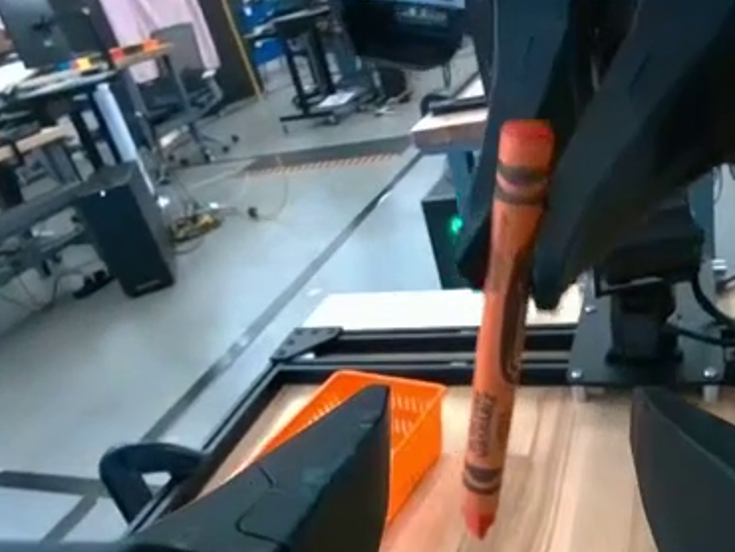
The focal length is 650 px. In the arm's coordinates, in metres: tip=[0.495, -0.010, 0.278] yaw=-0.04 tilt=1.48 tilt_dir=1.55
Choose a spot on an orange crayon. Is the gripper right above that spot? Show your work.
Orange crayon: pixel (493, 322)
Spot straight below the gripper: below the picture
Error right in the picture ~ -0.001 m
Error up in the picture ~ 0.010 m
Picture right, in the arm's axes = (cos(yaw), sin(yaw)) = (cos(-0.04), sin(-0.04)) = (0.999, -0.040)
Picture up, in the arm's axes = (-sin(yaw), cos(yaw)) = (0.040, 0.999)
Move = error right * picture right + error up * picture up = -0.001 * (0.999, -0.040) + 0.010 * (0.040, 0.999) = (-0.001, 0.010) m
Target = tip + move = (0.495, -0.010) + (-0.001, 0.010) = (0.494, 0.000) m
Distance to move = sqrt((-0.001)**2 + 0.010**2) = 0.010 m
Lined up (within 0.02 m)? 0.010 < 0.02, so yes
